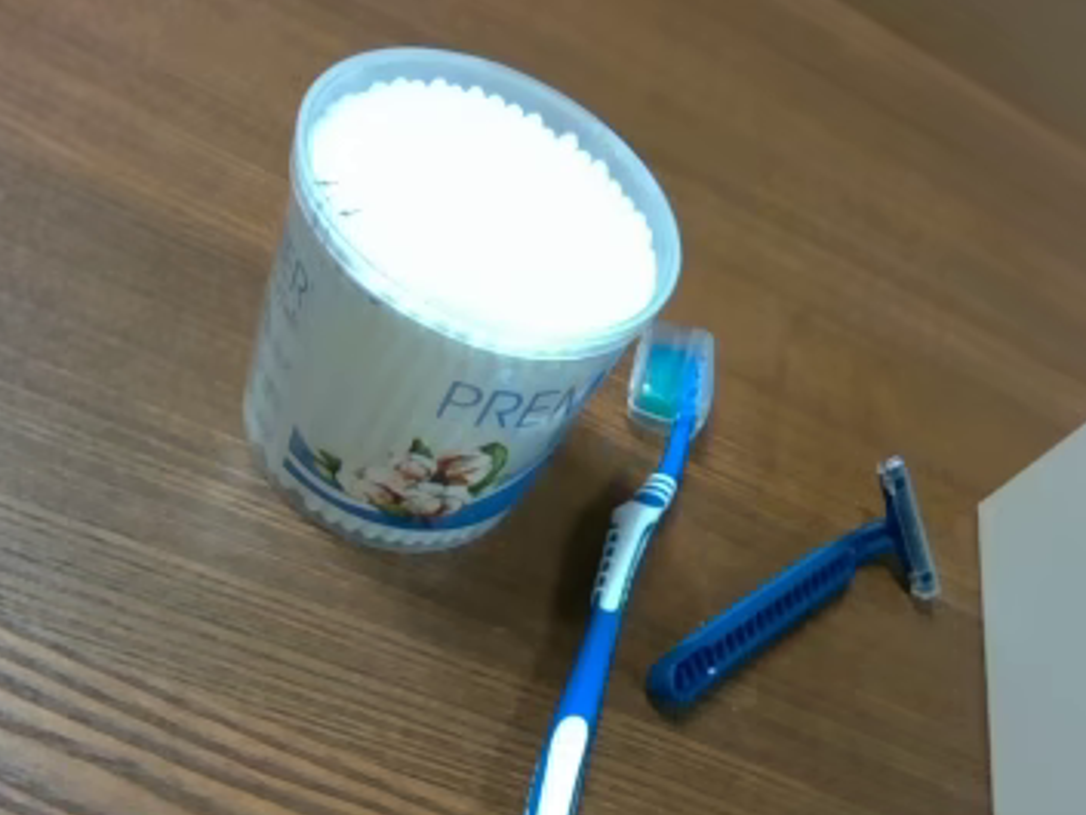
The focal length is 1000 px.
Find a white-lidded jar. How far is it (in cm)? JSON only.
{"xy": [419, 392], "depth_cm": 19.2}
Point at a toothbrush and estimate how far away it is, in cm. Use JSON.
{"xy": [672, 361], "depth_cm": 30.6}
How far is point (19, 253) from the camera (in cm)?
24.3
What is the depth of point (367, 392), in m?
0.196
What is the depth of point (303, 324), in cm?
19.5
